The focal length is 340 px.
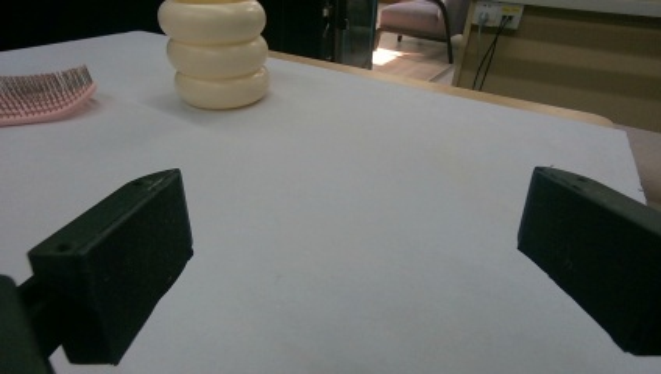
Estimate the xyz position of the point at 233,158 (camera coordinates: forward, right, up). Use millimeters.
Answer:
(278, -79, 23)

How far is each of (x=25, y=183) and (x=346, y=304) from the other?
0.810 feet

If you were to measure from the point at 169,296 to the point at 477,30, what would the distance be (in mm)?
1537

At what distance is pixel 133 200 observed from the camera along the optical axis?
0.071 m

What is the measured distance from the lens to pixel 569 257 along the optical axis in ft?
0.255

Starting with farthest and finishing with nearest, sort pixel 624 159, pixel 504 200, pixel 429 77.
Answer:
pixel 429 77 → pixel 624 159 → pixel 504 200

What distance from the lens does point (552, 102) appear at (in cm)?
130.5

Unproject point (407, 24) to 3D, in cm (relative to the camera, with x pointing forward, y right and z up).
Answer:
(324.4, 74.6, 156.5)

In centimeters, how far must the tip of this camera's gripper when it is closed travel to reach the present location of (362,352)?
7.3

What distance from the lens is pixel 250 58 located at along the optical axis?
34.0cm

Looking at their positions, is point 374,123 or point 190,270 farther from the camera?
point 374,123

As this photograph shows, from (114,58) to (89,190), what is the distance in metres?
0.372

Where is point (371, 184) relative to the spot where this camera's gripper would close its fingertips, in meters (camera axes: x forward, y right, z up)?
(0.139, 0.022, 0.008)

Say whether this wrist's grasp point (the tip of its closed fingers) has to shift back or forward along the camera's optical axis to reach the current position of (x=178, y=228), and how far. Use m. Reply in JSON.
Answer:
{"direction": "back", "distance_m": 0.029}

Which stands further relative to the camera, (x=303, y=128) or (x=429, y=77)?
(x=429, y=77)

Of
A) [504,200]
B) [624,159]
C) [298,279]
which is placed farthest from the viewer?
[624,159]

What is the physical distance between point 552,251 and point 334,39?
68.11 inches

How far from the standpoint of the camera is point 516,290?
0.174 m

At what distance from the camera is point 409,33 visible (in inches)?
129.58

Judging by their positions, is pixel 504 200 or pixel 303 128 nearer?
pixel 504 200

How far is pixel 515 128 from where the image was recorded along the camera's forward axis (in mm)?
339

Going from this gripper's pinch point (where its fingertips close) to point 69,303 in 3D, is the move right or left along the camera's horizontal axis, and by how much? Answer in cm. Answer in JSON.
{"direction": "left", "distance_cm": 5.3}

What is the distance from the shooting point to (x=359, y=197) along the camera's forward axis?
239 mm

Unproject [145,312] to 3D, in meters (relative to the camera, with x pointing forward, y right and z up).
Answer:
(0.071, -0.039, -0.026)

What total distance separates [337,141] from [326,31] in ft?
4.877

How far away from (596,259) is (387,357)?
0.098 meters

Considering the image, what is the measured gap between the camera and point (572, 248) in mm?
77
